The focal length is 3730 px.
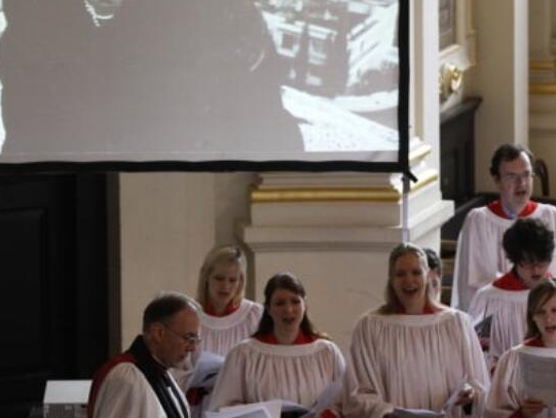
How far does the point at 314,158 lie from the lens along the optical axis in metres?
16.5

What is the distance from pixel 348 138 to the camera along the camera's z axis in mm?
16536

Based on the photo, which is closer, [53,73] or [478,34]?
[53,73]

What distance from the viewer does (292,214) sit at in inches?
689

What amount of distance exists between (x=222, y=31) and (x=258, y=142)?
1.70 feet

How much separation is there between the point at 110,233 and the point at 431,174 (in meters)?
1.60

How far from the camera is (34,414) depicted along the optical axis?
1374 cm

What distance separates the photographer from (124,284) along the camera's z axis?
58.7 ft

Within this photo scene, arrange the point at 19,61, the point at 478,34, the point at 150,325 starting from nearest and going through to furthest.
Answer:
the point at 150,325
the point at 19,61
the point at 478,34

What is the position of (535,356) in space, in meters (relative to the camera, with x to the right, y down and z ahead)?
(0.90, 0.52, 13.00)

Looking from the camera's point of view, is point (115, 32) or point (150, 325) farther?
point (115, 32)

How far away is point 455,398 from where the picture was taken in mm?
13477

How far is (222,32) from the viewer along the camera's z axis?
1652 centimetres

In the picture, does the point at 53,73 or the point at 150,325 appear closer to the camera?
the point at 150,325

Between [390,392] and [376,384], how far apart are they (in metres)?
0.07

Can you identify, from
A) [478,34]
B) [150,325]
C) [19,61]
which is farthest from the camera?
[478,34]

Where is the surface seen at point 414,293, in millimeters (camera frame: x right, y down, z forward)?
(500, 311, 13636)

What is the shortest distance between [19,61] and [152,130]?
0.68m

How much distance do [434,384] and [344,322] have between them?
12.2ft

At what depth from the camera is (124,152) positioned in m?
16.5

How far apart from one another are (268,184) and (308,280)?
1.60 feet

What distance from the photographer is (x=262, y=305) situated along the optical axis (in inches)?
597

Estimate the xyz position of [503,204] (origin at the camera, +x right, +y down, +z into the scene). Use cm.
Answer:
(100, -2, 1658)
